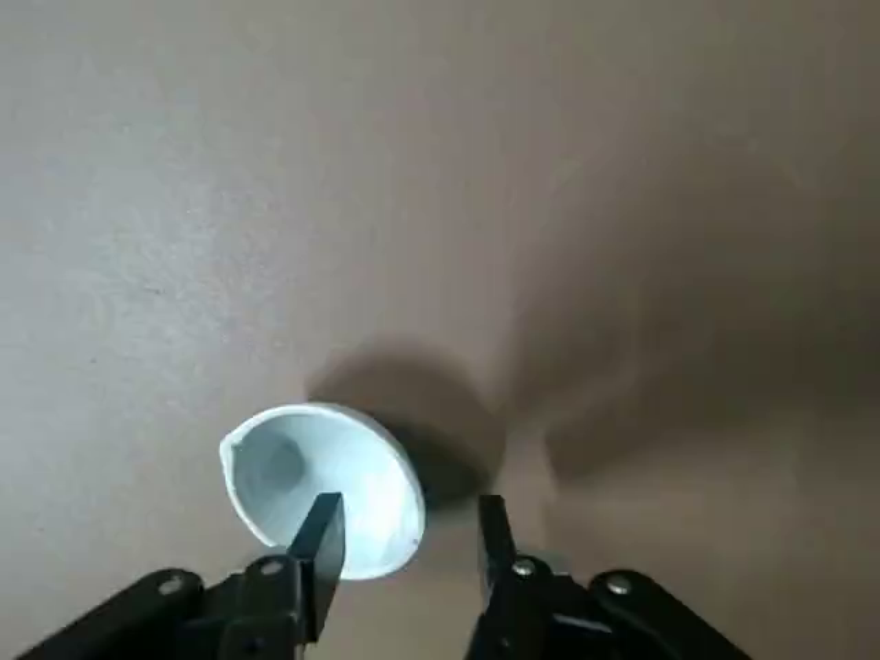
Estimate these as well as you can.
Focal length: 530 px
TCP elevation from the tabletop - 2.3 cm
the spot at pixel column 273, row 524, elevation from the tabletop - 2.1 cm
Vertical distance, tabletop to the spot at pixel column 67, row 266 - 0.0 cm
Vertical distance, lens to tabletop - 13.8 cm
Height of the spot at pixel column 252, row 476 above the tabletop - 1.9 cm
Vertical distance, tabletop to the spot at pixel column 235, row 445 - 2.2 cm
